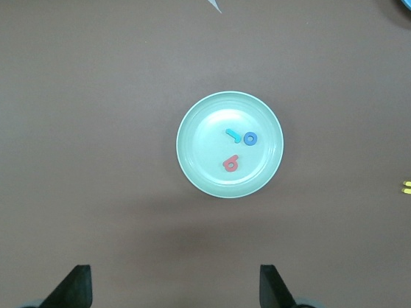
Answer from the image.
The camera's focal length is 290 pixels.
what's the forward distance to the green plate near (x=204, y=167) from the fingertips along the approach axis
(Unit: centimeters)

about 38.6 centimeters

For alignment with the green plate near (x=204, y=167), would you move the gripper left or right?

right

